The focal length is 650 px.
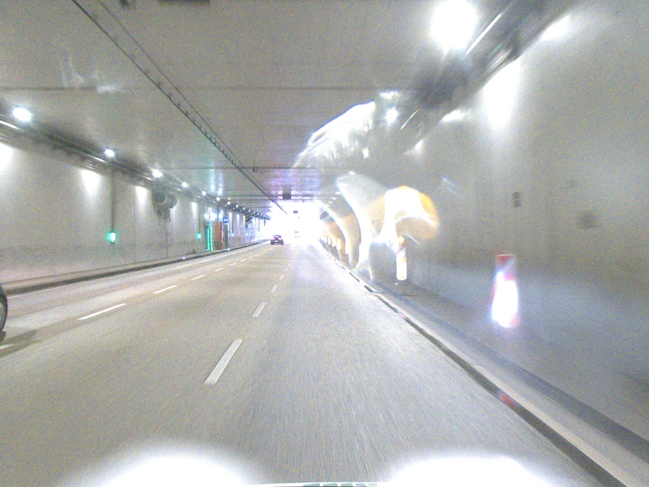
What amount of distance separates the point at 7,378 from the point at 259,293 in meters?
12.0

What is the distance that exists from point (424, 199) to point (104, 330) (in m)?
11.1

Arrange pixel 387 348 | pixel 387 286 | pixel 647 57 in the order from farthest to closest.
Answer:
1. pixel 387 286
2. pixel 387 348
3. pixel 647 57

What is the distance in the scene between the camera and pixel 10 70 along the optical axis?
49.3 feet

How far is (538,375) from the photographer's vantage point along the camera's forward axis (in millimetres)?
7035

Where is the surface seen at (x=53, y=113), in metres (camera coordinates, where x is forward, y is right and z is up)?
(20.10, -8.34, 3.82)

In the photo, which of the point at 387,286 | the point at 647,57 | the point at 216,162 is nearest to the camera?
the point at 647,57

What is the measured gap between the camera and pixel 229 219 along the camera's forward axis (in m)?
71.0

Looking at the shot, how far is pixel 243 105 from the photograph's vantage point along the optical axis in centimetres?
1911

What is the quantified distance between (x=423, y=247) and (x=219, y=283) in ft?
22.6

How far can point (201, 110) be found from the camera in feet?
64.7

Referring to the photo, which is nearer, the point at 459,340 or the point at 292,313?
the point at 459,340

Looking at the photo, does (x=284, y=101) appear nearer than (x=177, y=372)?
No

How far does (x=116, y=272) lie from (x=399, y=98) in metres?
14.5

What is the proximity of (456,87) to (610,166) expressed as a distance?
305 inches

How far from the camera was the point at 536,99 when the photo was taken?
31.9 ft

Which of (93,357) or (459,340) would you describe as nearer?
(93,357)

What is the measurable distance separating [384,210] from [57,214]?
13532mm

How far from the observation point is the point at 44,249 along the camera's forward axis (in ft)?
73.9

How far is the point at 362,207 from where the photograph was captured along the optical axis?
40383 millimetres

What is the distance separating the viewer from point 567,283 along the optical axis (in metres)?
8.69

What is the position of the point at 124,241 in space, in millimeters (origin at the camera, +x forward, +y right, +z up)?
(32532, -9932, 101)

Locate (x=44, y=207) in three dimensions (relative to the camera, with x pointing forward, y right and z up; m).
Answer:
(22.54, -9.68, 1.17)
